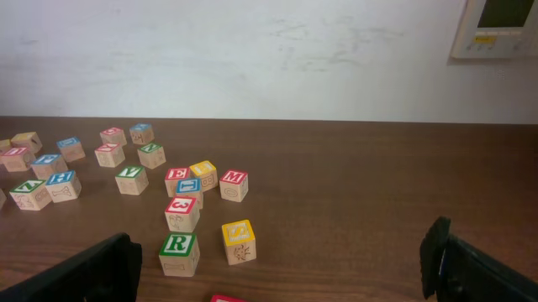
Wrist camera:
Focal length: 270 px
Can the hand, opened 4 cm, get around the yellow block at pixel (238, 231)?
A. No B. Yes
B. Yes

Tell me the distance from the viewpoint to the yellow block at pixel (238, 231).
A. 28.9 cm B. 19.6 cm C. 9.0 cm D. 13.3 cm
A. 28.9 cm

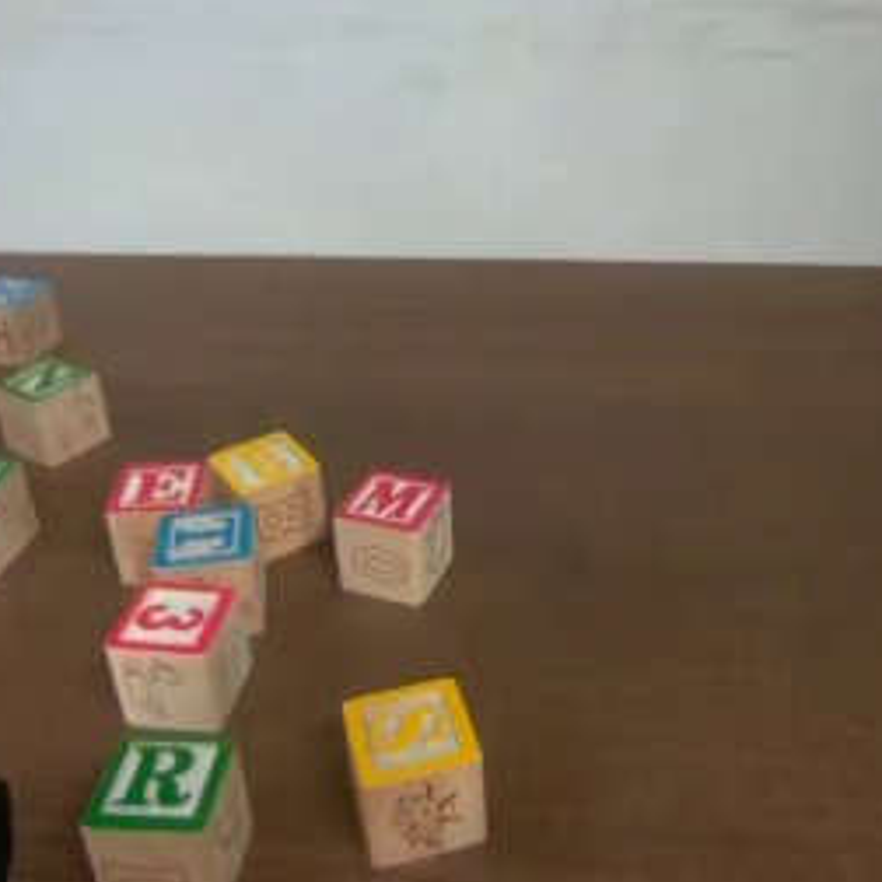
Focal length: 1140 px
Tell me the distance from the viewpoint to the yellow block at pixel (411, 729).
A. 28.9 cm B. 48.5 cm
A. 28.9 cm

